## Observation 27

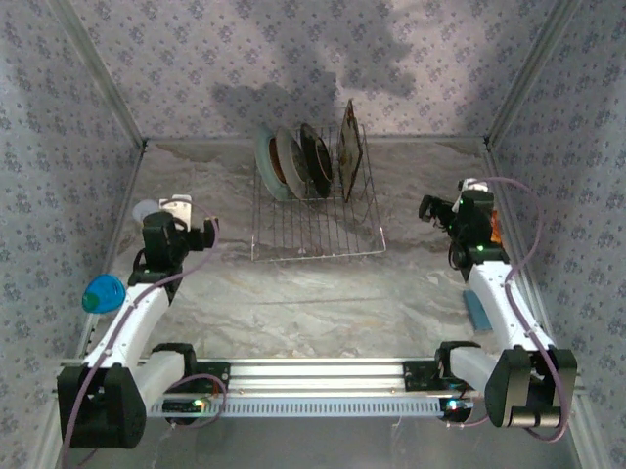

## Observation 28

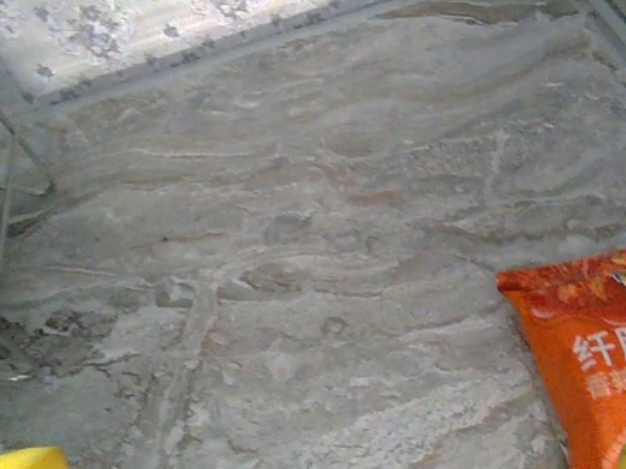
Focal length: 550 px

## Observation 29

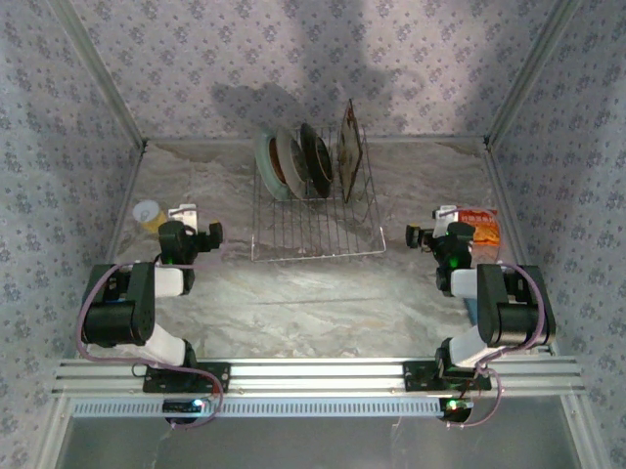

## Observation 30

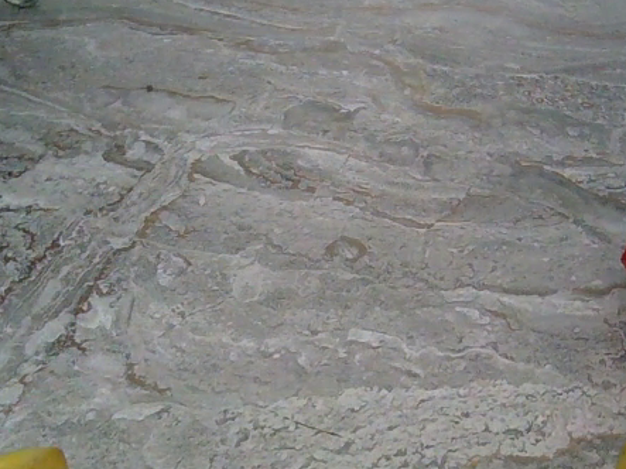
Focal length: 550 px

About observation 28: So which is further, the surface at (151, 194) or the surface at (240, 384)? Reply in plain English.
Out of the surface at (151, 194) and the surface at (240, 384), the one further from the camera is the surface at (151, 194).

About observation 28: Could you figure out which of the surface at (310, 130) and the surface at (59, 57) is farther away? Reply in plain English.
Of the surface at (310, 130) and the surface at (59, 57), the one sitting further away is the surface at (59, 57).

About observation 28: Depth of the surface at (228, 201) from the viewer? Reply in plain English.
From the lens, the surface at (228, 201) is about 38 cm away.

